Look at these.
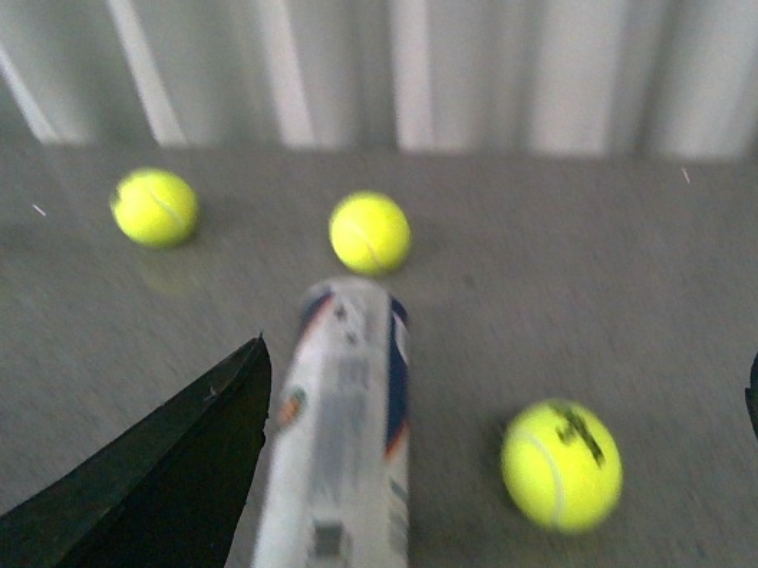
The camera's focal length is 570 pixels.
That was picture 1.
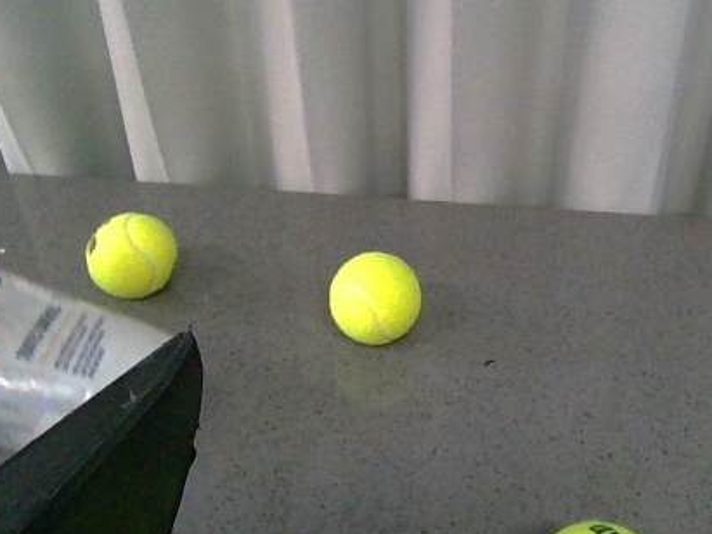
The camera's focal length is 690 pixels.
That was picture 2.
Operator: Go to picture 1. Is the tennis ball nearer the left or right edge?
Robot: Right
